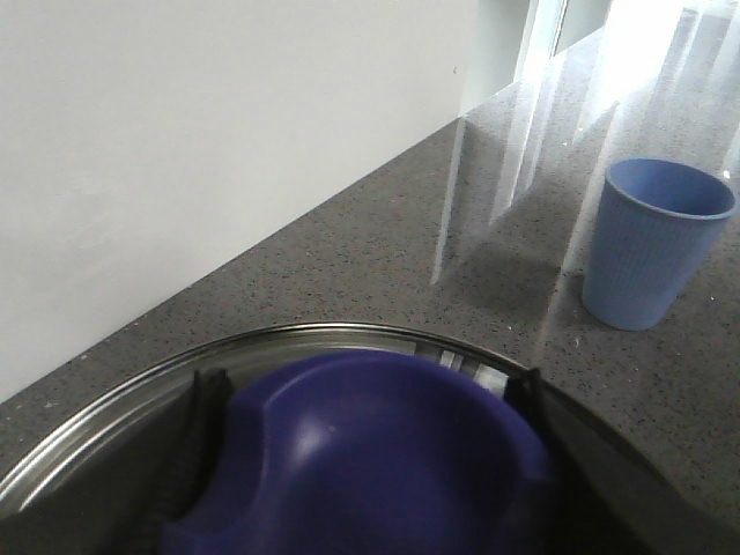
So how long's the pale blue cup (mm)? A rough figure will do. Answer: 119
